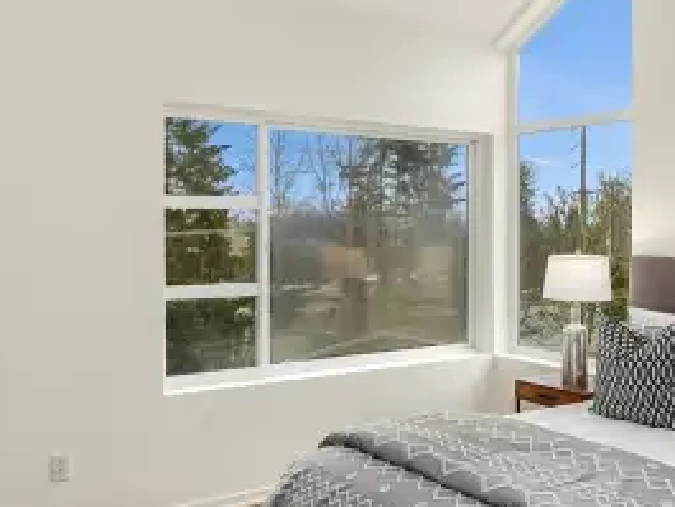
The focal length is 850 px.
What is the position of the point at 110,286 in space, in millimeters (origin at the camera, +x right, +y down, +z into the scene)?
(-995, 144, 3854)

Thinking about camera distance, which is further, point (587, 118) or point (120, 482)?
point (587, 118)

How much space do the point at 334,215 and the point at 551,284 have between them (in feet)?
4.09

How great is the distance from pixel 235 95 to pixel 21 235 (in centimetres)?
117

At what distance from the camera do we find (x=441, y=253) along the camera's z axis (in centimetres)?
512

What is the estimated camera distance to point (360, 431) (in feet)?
9.88

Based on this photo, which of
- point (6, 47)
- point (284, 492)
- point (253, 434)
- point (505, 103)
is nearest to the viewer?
point (284, 492)

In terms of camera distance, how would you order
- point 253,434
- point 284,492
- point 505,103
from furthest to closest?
point 505,103 > point 253,434 > point 284,492

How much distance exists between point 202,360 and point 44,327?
827mm

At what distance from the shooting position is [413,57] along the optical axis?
4717mm

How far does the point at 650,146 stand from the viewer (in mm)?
4125

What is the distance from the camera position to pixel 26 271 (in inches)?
144

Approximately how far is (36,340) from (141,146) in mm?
950

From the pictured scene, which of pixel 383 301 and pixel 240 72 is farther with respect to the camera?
pixel 383 301

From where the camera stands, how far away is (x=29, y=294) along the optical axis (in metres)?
3.66

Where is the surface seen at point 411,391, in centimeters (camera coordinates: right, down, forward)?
(42, 77, 478)

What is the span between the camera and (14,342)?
3.63m

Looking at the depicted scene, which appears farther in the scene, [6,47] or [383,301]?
[383,301]

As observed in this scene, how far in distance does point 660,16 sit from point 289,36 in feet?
6.05

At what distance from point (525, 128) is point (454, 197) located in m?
0.59

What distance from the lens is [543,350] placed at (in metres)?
4.96

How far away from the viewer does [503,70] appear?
510cm

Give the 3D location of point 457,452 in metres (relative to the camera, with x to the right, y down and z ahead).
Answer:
(0.39, 0.64, 2.73)
